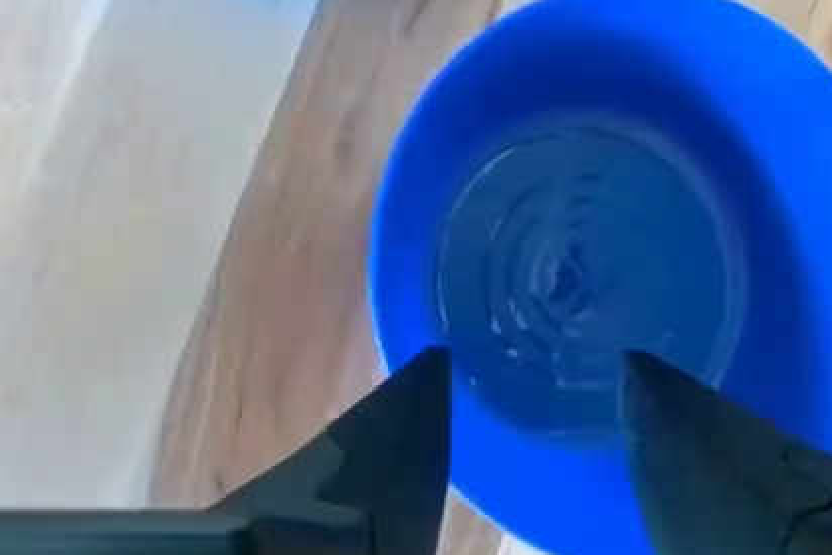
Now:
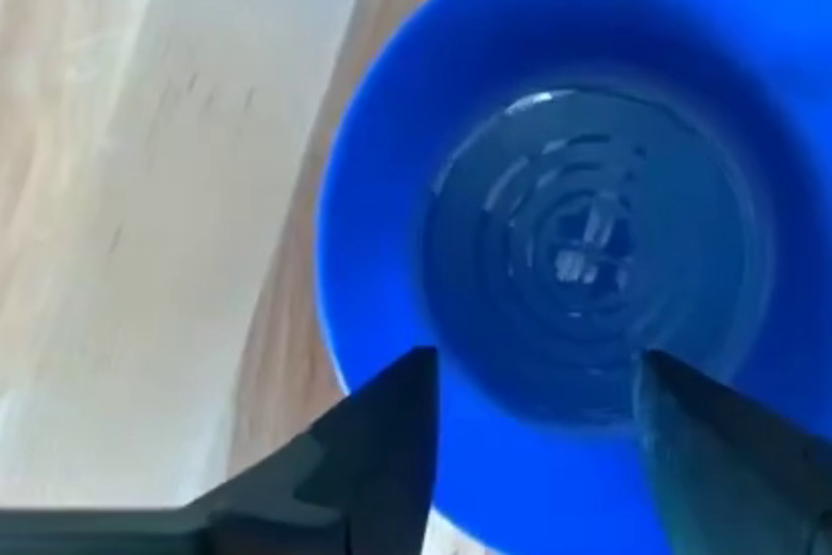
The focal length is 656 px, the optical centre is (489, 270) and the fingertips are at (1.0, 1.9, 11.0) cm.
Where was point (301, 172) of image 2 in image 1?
[237, 213]
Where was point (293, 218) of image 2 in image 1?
[227, 259]
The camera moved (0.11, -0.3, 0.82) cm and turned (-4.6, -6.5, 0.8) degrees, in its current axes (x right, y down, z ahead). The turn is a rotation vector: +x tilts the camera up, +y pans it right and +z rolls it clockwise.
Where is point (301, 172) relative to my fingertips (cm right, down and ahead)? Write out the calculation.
Same point in image 1: (237, 213)
Lens distortion: small
Without the rotation = (237, 213) rotated by (4.6, 6.5, -0.8) degrees = (316, 165)
Disparity in x = 316 - 301 = 15 px
Pixels from centre = 316 - 489 = -173 px
Depth = (focal length * move right - pixels from centre * move ahead) / disparity = (656 * 0.11 - (-173) * 0.82) / 15 = (72.16 - (-141.86)) / 15 = 214.02 / 15 = 14.3 cm
Right of the camera = (x - centre x) * depth / focal length = (301 - 489) * 14.3 / 656 = -4.1 cm
Down from the camera = (y - centre y) * depth / focal length = (172 - 270) * 14.3 / 656 = -2.1 cm
Offset = (right, down, depth) - fingertips = (-4.1, -2.1, 14.3) - (1.0, 1.9, 11.0) = (-5.1, -4.0, 3.3) cm
Between the fingers? no
